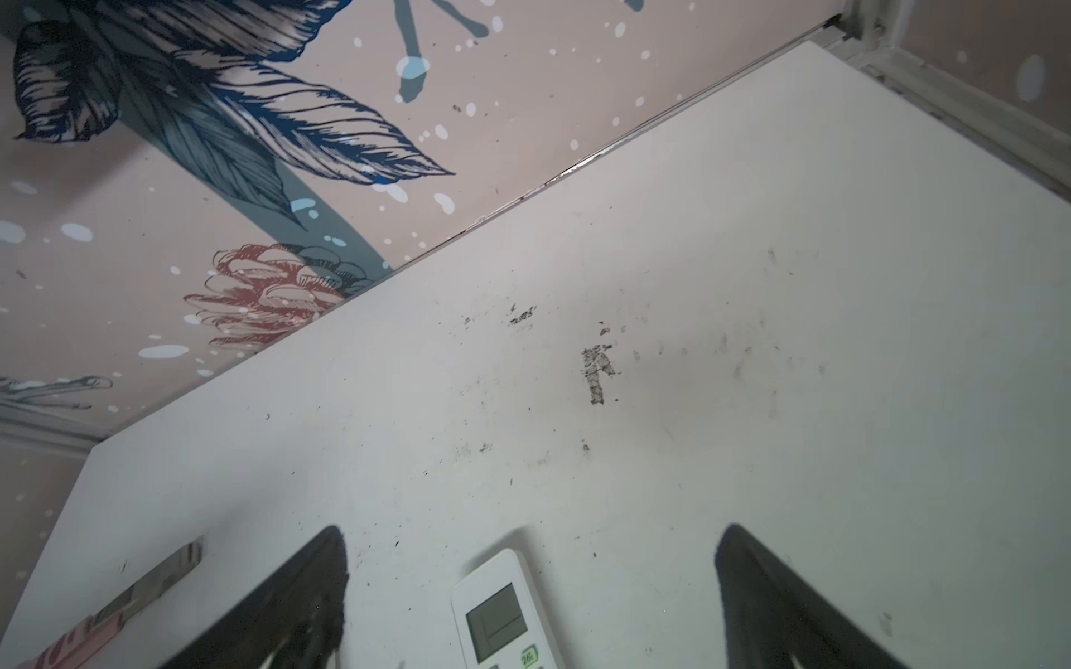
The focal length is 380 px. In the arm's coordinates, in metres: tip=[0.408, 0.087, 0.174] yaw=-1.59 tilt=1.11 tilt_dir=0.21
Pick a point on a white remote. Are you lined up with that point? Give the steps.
White remote: pixel (500, 616)
Where the gripper would land if it went straight down: (646, 575)
Offset right in the image ≈ -0.088 m
Offset up in the image ≈ -0.019 m
Image right, in the arm's axes = (cos(yaw), sin(yaw)) = (cos(-1.59), sin(-1.59)) = (-0.019, -1.000)
Image up, in the arm's axes = (-sin(yaw), cos(yaw)) = (1.000, -0.019)
Move = offset right × image right + offset up × image up = -0.088 × (-0.019, -1.000) + (-0.019) × (1.000, -0.019) = (-0.017, 0.088) m
Goal = tip + move = (0.408, 0.087) + (-0.017, 0.088) = (0.391, 0.175) m
Length of the move = √((-0.017)² + 0.088²) = 0.090 m
Lined up (within 0.02 m)? 0.090 ≥ 0.02, so no
